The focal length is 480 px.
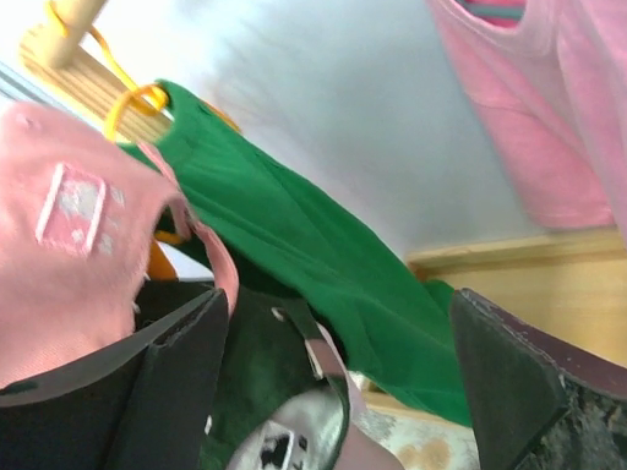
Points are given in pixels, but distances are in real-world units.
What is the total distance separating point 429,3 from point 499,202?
26.5cm

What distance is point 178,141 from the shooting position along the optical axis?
0.376 m

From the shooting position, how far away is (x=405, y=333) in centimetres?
36.5

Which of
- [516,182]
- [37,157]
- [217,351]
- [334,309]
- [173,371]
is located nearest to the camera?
[173,371]

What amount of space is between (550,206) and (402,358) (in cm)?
24.3

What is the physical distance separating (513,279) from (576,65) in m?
0.473

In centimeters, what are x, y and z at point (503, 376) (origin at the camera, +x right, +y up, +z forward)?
(4.1, -3.0, 10.0)

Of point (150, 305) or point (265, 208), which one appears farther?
point (265, 208)

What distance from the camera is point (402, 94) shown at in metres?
0.460

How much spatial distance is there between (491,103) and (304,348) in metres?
0.284

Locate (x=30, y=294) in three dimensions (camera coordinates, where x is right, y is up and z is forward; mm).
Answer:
(-91, -19, 159)

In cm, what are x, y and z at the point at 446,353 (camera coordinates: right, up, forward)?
(11.1, -9.9, 39.5)

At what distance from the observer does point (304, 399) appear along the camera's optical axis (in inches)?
8.79

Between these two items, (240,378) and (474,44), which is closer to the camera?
(240,378)

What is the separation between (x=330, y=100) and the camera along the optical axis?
506mm

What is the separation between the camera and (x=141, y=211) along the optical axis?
18.5 cm

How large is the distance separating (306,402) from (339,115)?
0.361 metres

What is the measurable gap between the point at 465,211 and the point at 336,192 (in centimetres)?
17.4

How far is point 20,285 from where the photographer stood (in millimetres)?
156

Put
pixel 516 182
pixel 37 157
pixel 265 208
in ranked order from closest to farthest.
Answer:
pixel 37 157 → pixel 265 208 → pixel 516 182

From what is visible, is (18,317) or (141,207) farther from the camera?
(141,207)

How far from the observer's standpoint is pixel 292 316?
0.252 metres

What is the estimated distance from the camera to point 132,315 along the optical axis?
182 millimetres
